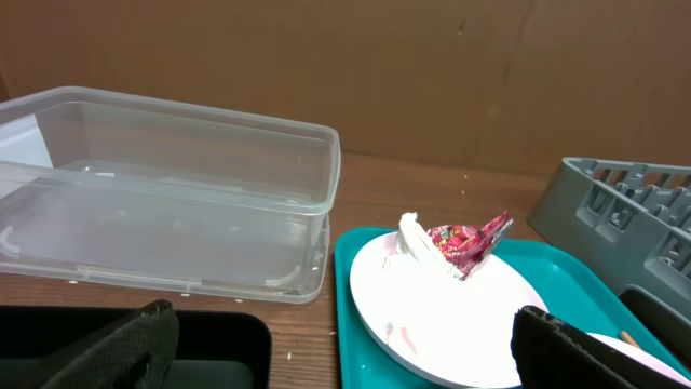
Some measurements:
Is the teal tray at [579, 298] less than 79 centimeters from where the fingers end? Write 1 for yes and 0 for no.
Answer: 1
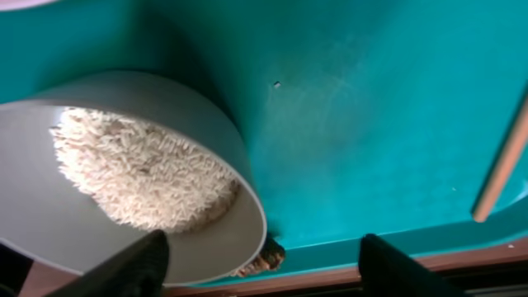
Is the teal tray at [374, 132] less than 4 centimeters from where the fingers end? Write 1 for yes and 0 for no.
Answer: 0
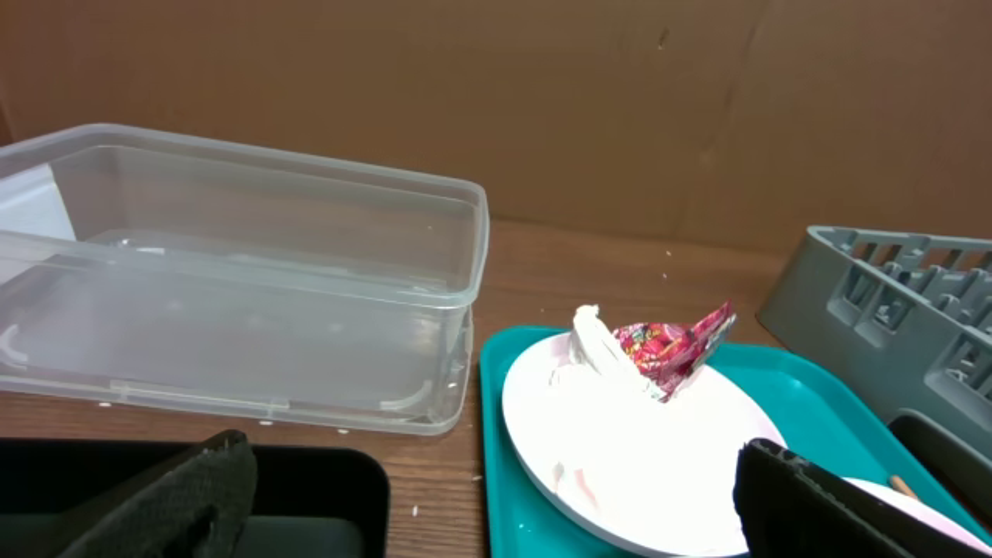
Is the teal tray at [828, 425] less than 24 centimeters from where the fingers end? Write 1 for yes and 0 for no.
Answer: 0
